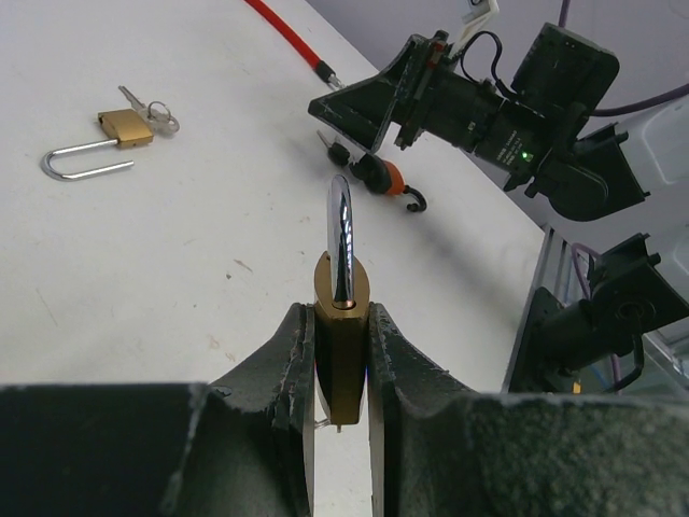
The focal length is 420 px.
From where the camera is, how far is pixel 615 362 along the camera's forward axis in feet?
1.739

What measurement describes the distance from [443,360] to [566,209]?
16.9 cm

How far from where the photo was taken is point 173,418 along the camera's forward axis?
0.034 meters

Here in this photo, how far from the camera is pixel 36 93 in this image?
29.5 centimetres

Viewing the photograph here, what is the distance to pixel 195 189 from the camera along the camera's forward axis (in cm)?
32.5

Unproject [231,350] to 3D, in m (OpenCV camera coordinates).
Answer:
(-0.071, 0.055, 0.265)

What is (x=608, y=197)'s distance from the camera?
34.9 centimetres

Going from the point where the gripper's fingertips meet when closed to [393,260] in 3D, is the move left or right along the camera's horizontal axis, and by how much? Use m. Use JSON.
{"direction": "right", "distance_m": 0.047}

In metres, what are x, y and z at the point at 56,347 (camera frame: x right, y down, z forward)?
(-0.147, 0.043, 0.213)

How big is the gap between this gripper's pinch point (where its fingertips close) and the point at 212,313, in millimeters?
150

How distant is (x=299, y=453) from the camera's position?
0.080 metres

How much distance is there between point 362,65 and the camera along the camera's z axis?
0.657 meters

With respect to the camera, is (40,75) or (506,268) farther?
(506,268)

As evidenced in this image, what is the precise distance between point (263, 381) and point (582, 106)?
14.17 inches

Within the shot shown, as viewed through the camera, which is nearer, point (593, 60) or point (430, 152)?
point (593, 60)

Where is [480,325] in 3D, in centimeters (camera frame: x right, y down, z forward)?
(13.8, 6.4, 42.9)

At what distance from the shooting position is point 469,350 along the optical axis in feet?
1.300

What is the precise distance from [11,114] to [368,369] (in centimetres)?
30.2

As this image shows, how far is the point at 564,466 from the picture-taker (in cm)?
3.0

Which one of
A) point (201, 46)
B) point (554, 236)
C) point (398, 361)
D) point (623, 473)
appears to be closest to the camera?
point (623, 473)

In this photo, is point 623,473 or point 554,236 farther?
point 554,236

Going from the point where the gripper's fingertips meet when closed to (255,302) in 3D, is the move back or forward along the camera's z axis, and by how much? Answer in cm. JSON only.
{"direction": "forward", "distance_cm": 14.6}

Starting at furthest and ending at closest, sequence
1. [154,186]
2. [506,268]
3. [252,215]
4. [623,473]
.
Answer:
[506,268]
[252,215]
[154,186]
[623,473]

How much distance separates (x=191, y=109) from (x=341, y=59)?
1.073ft

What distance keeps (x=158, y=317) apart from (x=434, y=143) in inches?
19.61

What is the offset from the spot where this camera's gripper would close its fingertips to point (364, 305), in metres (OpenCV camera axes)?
(0.005, -0.006, -0.028)

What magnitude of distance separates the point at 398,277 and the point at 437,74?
0.181 meters
